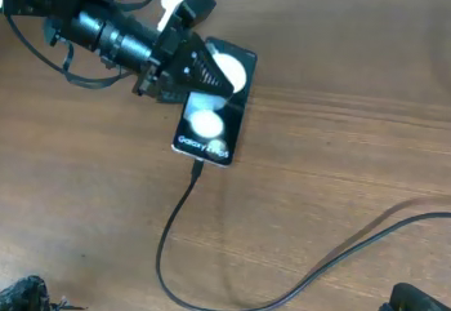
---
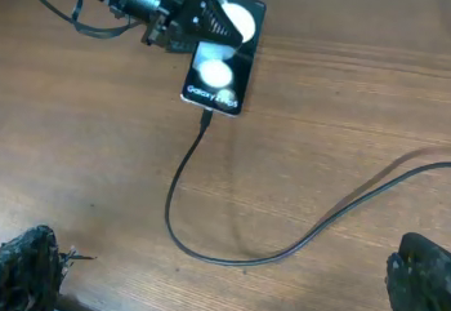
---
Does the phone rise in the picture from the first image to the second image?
yes

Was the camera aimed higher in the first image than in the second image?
yes

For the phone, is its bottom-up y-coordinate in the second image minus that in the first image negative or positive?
positive

